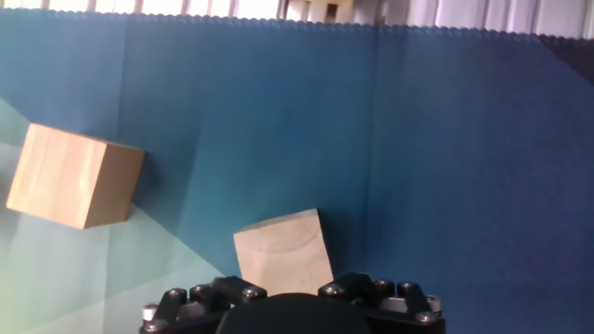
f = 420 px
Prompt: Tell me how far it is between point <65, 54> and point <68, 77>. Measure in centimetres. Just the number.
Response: 2.0

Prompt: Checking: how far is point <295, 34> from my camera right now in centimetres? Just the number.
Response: 34.3

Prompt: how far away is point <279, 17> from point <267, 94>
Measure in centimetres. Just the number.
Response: 6.5

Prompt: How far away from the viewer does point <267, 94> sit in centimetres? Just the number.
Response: 34.1

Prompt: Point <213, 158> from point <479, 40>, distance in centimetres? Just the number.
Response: 23.3

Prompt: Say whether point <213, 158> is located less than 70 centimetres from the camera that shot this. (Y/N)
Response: Y.

